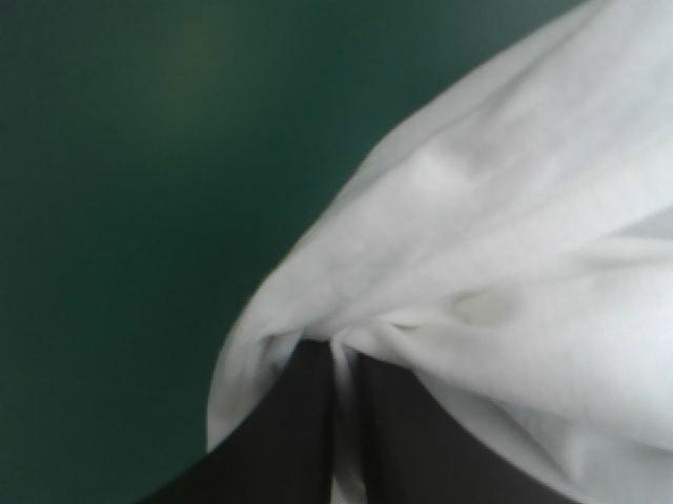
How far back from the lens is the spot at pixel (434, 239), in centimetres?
10.0 cm
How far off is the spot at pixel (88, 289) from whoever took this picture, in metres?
0.151 m
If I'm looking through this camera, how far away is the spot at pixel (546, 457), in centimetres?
10.6 cm
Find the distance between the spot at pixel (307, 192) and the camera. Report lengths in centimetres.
12.3 cm
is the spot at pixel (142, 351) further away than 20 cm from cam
nope
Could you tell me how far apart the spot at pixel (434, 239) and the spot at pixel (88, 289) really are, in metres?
0.105 m
